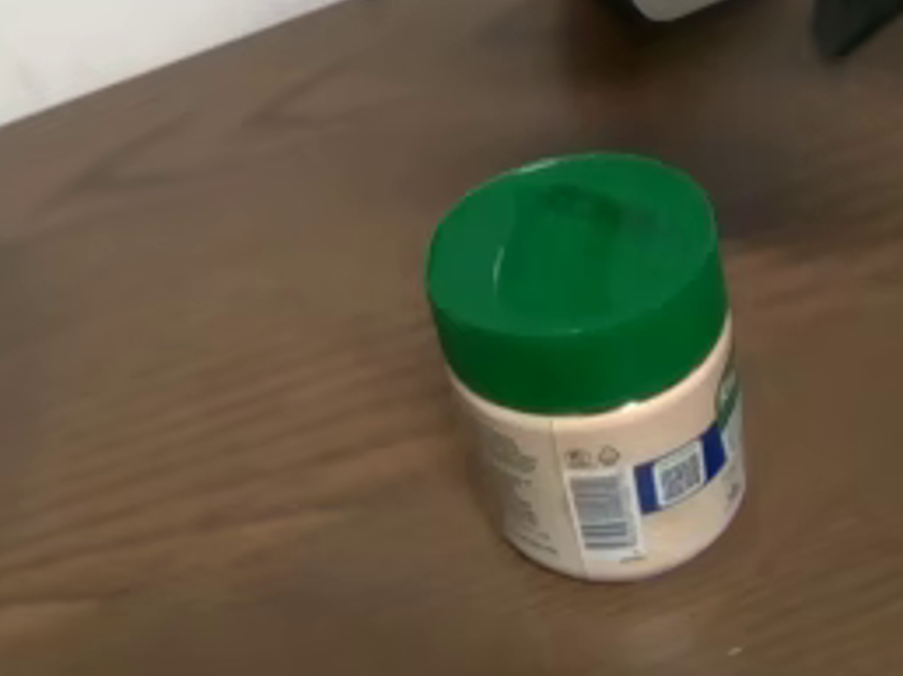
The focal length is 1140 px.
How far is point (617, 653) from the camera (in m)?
0.26
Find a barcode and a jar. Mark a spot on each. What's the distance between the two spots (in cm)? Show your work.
Barcode: at (600, 488), depth ~ 25.6 cm
Jar: at (575, 285), depth ~ 24.4 cm
Offset across the image ~ 4.7 cm
Depth offset = 25.6 - 24.4 = 1.2 cm
Total distance = sqrt(offset across the image**2 + depth offset**2) = sqrt(4.7**2 + 1.2**2) = 4.9 cm
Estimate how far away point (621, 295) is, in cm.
23.8
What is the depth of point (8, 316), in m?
0.45
